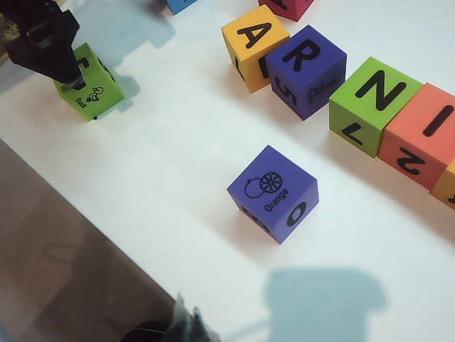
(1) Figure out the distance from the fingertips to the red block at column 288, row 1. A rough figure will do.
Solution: Something like 0.38 m.
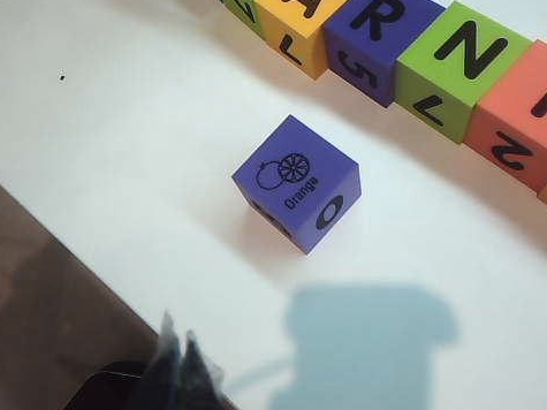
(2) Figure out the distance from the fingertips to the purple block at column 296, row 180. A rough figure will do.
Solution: Something like 0.20 m.
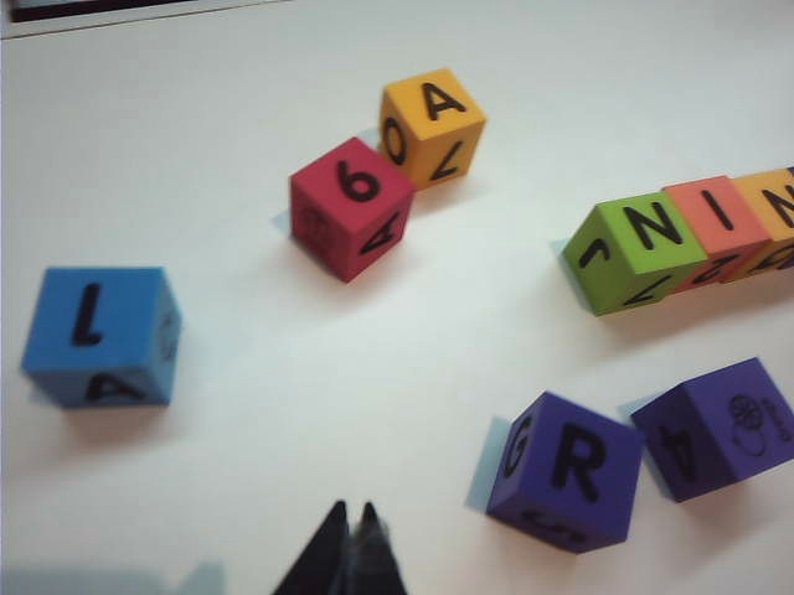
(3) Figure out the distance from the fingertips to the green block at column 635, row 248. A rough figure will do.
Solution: Something like 0.27 m.
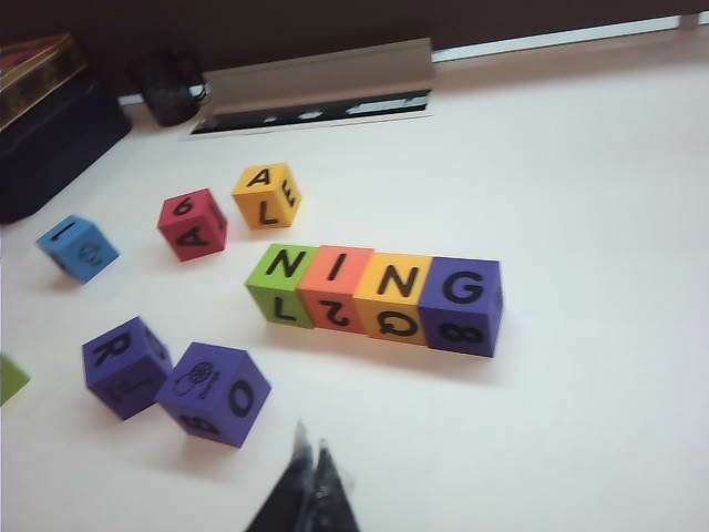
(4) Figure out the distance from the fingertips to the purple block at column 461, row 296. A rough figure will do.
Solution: Something like 0.28 m.
